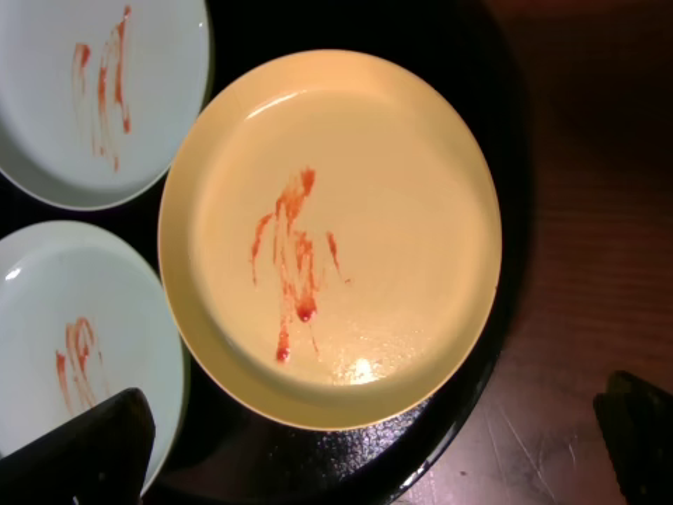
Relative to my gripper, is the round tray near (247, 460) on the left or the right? left
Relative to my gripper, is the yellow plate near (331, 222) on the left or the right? left
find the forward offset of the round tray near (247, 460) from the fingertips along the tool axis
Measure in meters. 0.109
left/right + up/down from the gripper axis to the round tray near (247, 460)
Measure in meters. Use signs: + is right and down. [-0.065, 0.141]
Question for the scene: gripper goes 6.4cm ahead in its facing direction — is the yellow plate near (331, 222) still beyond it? Yes
